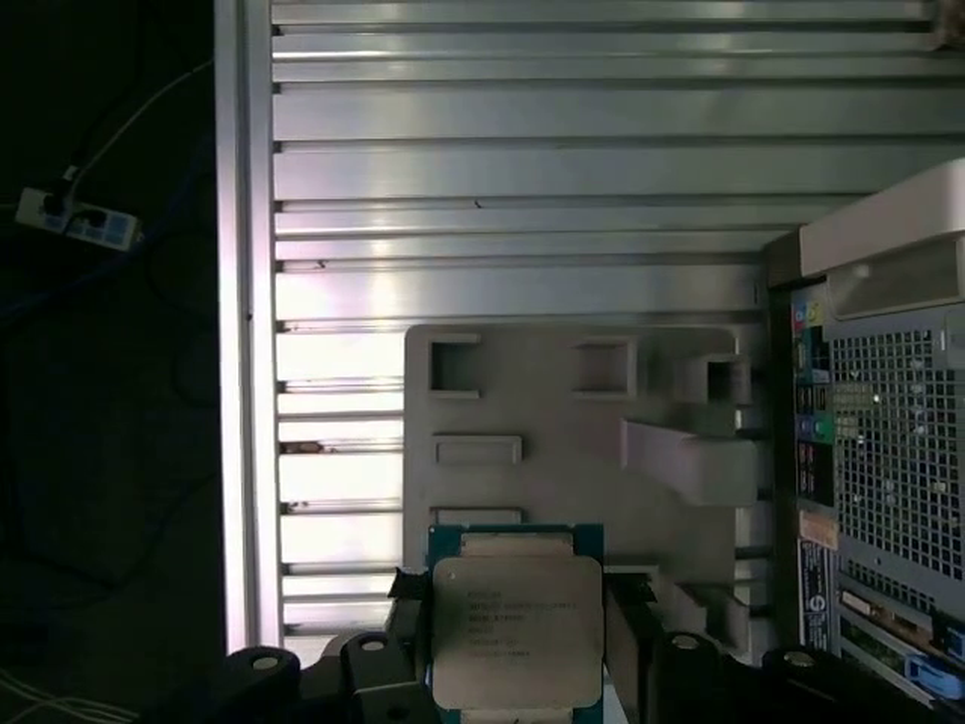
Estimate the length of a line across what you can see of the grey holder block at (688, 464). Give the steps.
True size ≈ 2.8 cm
Edges: (683, 497), (693, 435)
Size in the image = √((693 − 683)² + (497 − 435)²) = 63 px
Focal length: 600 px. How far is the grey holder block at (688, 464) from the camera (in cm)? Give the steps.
Distance from the camera = focal length × true size / size in the image = 600 × 2.8 / 63 = 26.7 cm
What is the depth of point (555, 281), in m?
0.396
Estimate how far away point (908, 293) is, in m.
0.281
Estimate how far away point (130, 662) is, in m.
1.185
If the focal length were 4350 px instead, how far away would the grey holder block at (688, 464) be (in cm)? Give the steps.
Distance from the camera = focal length × true size / size in the image = 4350 × 2.8 / 63 = 193.3 cm
